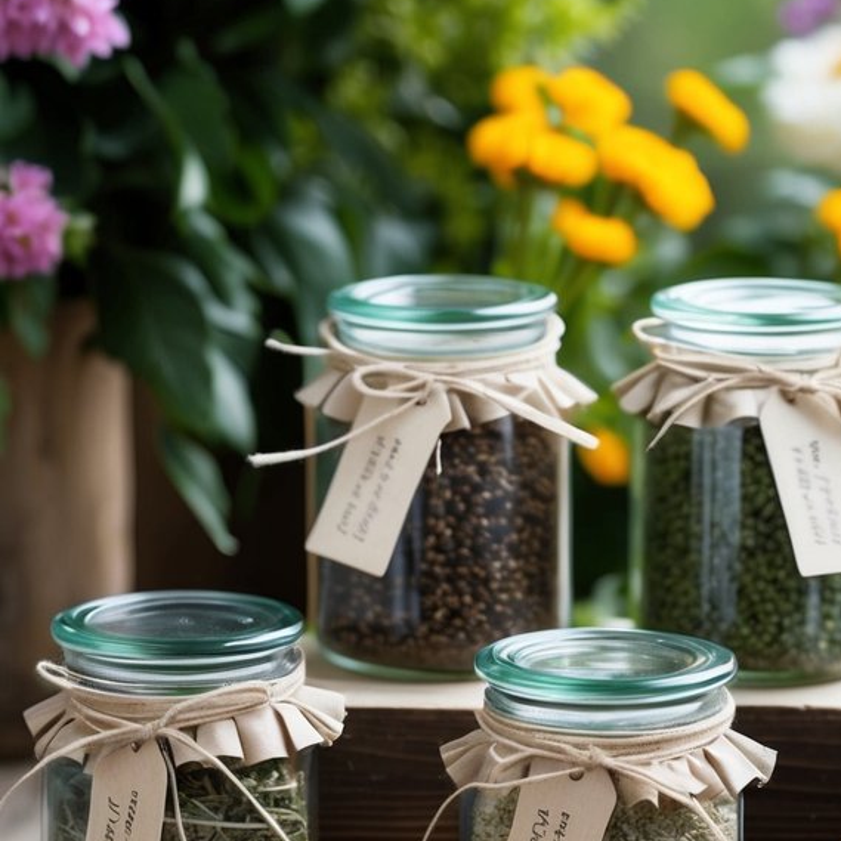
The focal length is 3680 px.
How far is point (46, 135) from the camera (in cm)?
123.8
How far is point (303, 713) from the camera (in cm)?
97.1
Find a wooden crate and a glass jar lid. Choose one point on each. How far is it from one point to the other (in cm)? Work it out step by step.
Wooden crate: at (781, 825), depth ≈ 103.6 cm
Glass jar lid: at (605, 677), depth ≈ 94.0 cm
Difference in the image plane ≈ 6.8 cm
Depth difference = 103.6 − 94.0 = 9.6 cm
Distance = √(difference in the image plane² + depth difference²) = √(6.8² + 9.6²) = 11.8 cm
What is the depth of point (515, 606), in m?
1.034
